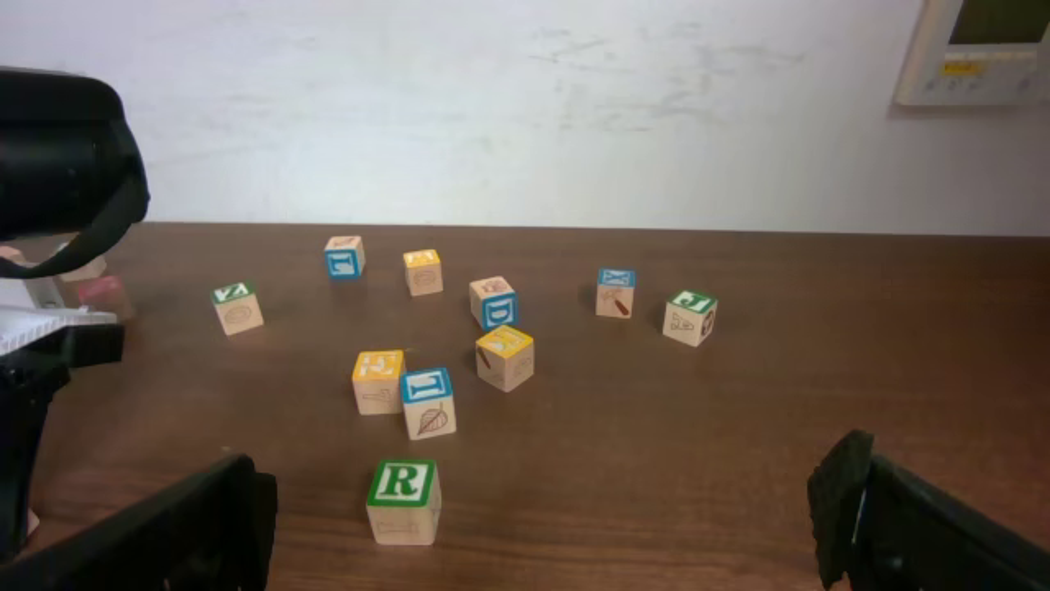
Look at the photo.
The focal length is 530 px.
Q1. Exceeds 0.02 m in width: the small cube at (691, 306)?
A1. yes

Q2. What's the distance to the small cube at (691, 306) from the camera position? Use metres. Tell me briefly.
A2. It's about 0.413 m away.

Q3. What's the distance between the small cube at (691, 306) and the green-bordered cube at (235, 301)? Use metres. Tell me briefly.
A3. Somewhere around 0.367 m.

